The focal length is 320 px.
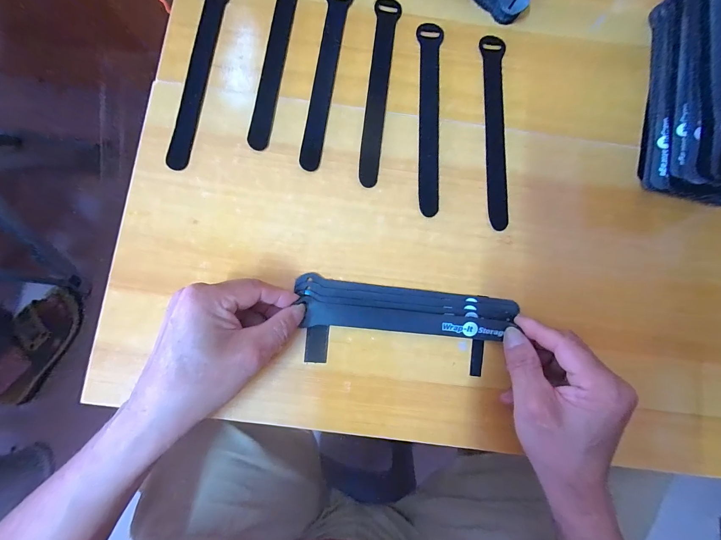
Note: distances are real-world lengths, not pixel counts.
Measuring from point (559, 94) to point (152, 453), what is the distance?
456 mm

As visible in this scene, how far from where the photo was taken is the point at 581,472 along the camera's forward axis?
0.21 meters

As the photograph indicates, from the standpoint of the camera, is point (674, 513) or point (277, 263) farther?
point (674, 513)

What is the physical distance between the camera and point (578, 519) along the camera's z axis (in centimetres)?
22.2

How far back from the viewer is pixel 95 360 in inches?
10.80

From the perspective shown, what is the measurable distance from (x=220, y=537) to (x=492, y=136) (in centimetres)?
46.7

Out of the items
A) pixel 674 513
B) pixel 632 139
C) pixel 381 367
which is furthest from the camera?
pixel 674 513

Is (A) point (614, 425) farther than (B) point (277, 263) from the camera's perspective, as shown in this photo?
No

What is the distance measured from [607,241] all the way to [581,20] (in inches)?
8.92

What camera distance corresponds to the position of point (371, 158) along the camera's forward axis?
1.001ft

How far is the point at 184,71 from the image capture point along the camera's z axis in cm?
30.8

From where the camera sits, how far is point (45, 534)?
0.19 m

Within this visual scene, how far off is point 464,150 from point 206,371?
288 millimetres

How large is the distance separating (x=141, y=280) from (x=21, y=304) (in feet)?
2.40

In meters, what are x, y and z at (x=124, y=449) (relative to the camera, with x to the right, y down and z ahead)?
(-0.143, 0.109, 0.194)

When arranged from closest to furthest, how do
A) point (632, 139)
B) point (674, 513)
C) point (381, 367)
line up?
point (381, 367), point (632, 139), point (674, 513)

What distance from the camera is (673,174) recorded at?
27.7 centimetres

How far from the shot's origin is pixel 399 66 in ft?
1.04

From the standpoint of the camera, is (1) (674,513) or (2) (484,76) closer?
(2) (484,76)

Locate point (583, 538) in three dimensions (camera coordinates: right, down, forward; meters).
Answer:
(0.155, 0.186, 0.223)

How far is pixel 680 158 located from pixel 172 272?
1.481 feet

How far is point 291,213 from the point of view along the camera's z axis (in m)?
0.30

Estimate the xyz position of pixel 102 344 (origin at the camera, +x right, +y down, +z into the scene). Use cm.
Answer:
(-22.1, 6.4, 27.6)
